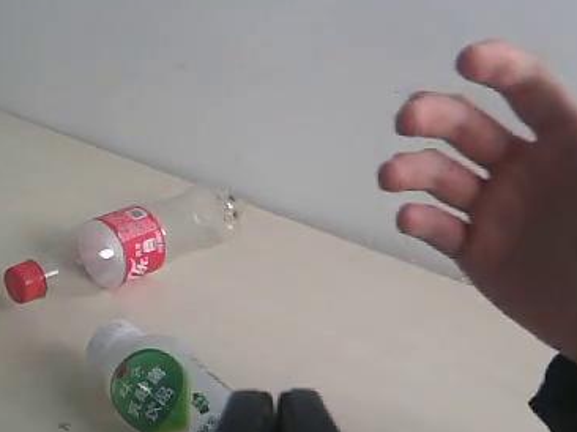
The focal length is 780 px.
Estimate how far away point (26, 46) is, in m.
0.884
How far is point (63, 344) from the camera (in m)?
0.590
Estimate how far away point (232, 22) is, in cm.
75.7
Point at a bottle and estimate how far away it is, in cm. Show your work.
Location: (131, 242)
Edges: (109, 213), (137, 276)
Size in the image = √((137 - 109)² + (276 - 213)²) = 69 px
True size ≈ 5.7 cm
Distance from the camera = focal length · true size / size in the image = 780 · 5.7 / 69 = 64.4 cm
